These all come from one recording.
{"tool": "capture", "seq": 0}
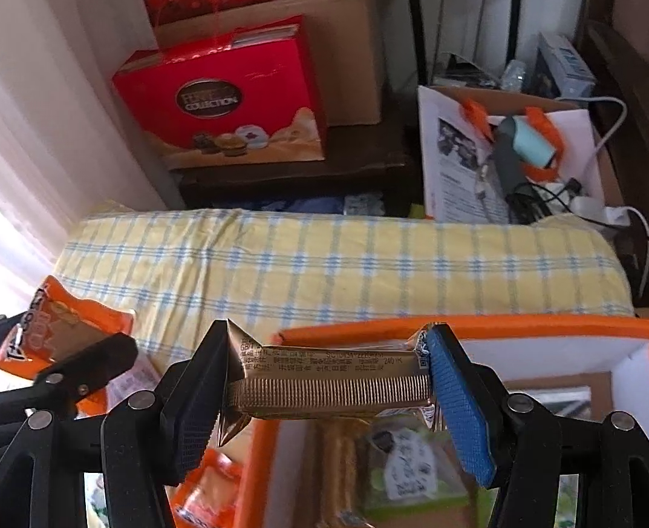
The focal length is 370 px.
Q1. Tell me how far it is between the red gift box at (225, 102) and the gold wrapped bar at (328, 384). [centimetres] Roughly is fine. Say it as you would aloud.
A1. fifty-three centimetres

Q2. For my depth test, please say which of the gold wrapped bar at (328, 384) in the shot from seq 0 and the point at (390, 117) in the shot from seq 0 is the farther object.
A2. the point at (390, 117) in the shot from seq 0

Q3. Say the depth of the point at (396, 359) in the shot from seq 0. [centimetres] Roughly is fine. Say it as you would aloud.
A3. eleven centimetres

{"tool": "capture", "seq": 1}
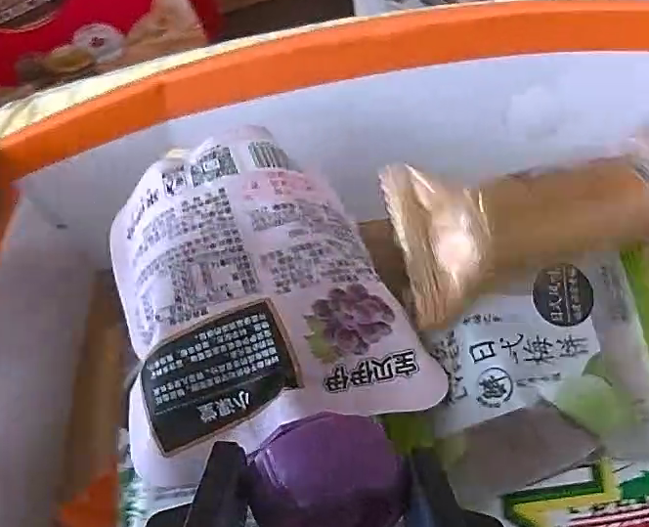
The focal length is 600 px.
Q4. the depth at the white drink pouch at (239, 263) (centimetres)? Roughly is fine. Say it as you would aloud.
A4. fourteen centimetres

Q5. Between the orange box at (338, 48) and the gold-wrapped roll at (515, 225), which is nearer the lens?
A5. the gold-wrapped roll

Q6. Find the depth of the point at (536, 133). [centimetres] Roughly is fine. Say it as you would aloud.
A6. eighteen centimetres

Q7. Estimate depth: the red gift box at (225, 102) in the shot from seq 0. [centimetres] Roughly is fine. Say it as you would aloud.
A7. fifty-three centimetres

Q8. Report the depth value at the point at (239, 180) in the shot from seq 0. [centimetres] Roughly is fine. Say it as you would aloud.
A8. sixty-four centimetres

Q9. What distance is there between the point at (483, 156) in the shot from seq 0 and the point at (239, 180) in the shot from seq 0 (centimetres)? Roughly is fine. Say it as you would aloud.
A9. forty-three centimetres

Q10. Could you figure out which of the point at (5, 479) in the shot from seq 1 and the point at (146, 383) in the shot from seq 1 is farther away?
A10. the point at (5, 479) in the shot from seq 1

